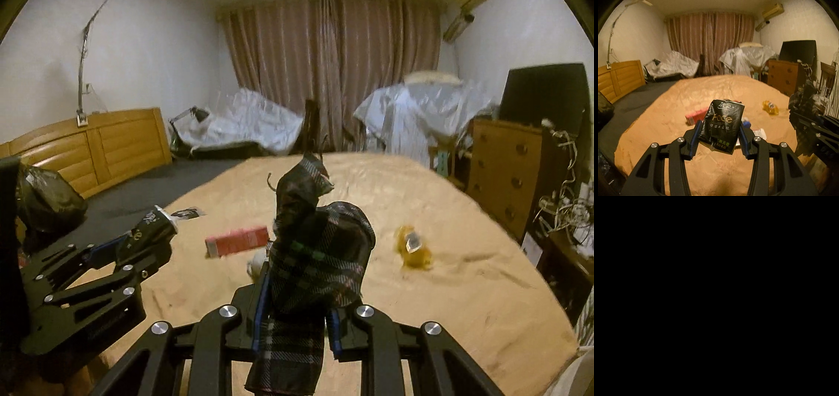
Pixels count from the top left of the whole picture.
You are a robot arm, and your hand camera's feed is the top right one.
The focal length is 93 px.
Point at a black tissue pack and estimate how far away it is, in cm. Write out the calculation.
Pixel: (722, 126)
Edge pixels: (703, 120), (739, 129)
Span in the image = sqrt((739 - 703)^2 + (129 - 120)^2) = 37 px
Actual span ≈ 4.4 cm
Depth = focal length * actual span / span in the image = 93 * 4.4 / 37 = 11.1 cm
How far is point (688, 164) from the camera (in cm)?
21.0
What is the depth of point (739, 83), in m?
0.963
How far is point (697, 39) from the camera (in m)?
2.174
